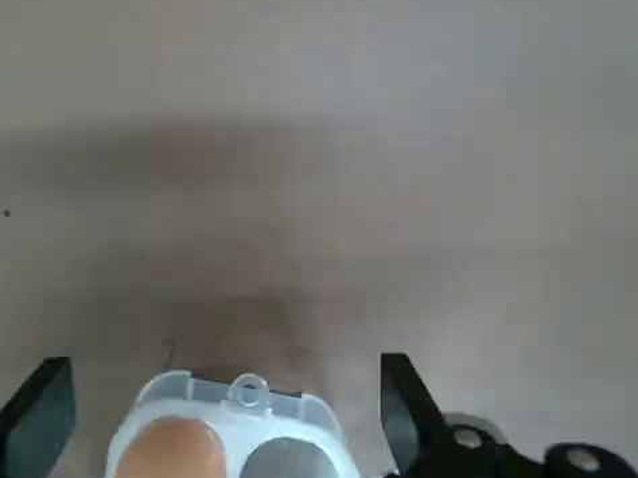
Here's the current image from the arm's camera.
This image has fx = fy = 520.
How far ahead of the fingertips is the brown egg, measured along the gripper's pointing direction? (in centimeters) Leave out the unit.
3.1
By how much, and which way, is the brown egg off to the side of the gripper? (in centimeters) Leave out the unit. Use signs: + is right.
-2.3
